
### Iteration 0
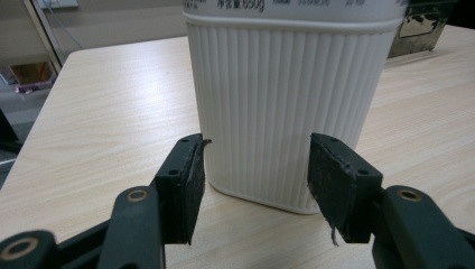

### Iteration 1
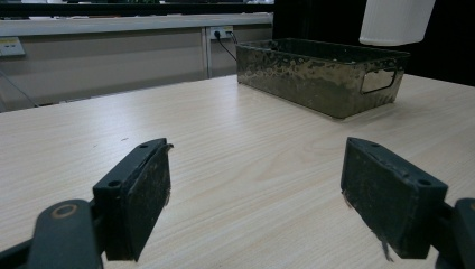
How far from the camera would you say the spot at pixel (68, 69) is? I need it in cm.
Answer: 132.2 centimetres
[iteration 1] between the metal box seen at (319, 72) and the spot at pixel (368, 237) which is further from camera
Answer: The metal box seen at (319, 72)
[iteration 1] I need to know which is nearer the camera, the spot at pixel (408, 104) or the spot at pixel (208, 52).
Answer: The spot at pixel (408, 104)
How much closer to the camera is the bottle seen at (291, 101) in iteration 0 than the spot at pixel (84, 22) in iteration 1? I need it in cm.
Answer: 117.0 centimetres
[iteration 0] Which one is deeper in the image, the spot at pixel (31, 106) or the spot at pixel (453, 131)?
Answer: The spot at pixel (31, 106)
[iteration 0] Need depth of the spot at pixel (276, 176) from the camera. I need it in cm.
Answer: 14.8 centimetres
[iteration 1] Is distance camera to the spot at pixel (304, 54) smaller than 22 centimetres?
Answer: No
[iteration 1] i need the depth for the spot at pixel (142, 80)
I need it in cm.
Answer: 155.2 centimetres
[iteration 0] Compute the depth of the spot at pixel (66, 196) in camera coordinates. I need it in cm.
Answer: 17.6 centimetres
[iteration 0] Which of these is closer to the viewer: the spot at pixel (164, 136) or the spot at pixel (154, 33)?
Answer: The spot at pixel (164, 136)
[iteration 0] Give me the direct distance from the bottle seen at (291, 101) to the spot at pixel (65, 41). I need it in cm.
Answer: 166.6 centimetres
